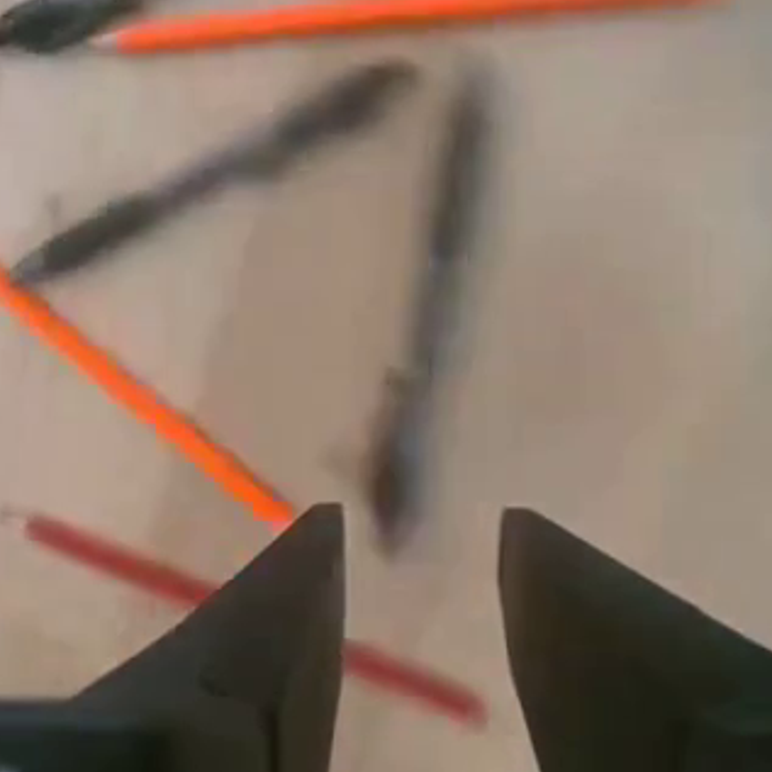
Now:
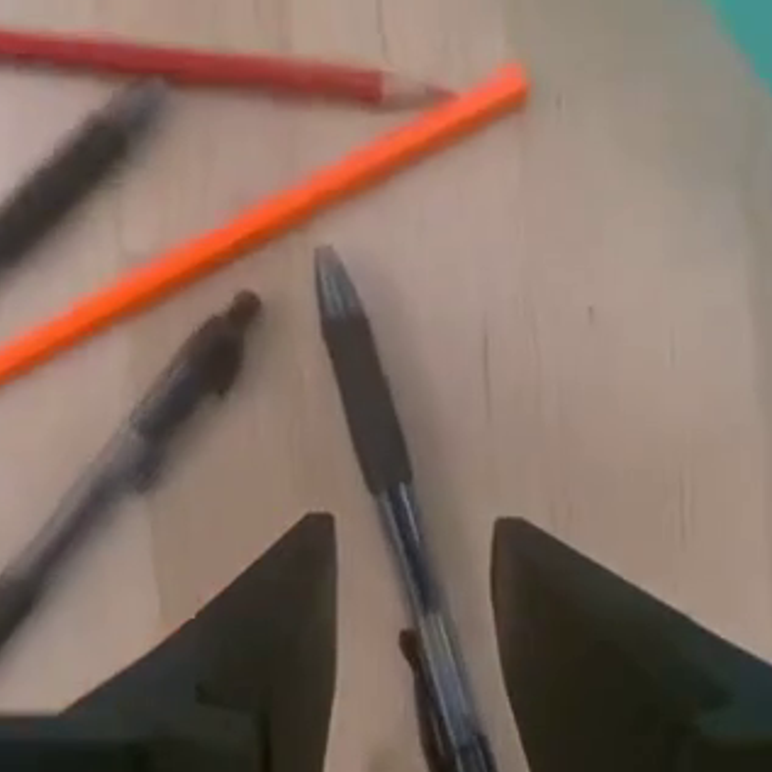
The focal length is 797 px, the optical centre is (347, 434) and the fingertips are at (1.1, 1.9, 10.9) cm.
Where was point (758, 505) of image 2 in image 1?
[694, 415]
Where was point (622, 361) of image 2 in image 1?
[657, 251]
